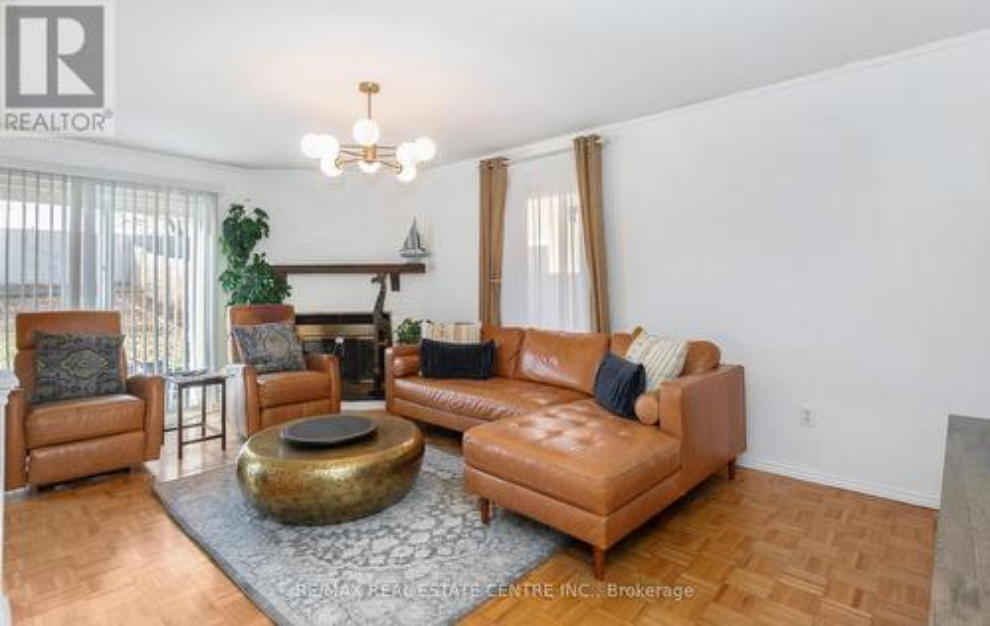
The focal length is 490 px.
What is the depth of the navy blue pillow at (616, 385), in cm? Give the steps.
Edges: (627, 359), (611, 413)
Actual size ≈ 31.9 cm
Size in pixels = √((627 − 611)² + (413 − 359)²) = 56 px
Depth = focal length × actual size / size in pixels = 490 × 31.9 / 56 = 279.1 cm
